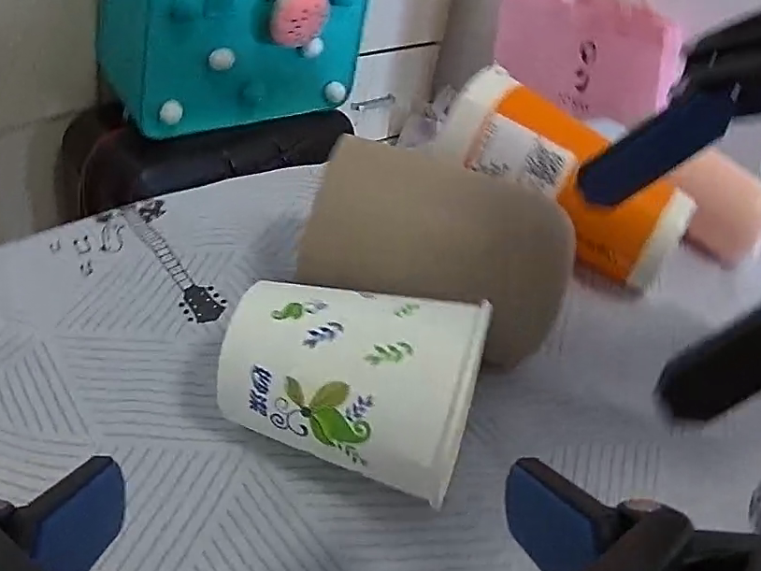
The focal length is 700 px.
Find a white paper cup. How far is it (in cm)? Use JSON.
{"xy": [365, 382], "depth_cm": 20.6}
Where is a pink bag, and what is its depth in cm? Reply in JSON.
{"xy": [598, 53], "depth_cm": 92.8}
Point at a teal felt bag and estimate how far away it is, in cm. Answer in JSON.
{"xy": [214, 28], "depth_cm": 68.7}
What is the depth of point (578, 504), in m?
0.115
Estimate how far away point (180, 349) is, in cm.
28.0
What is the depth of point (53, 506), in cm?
11.0
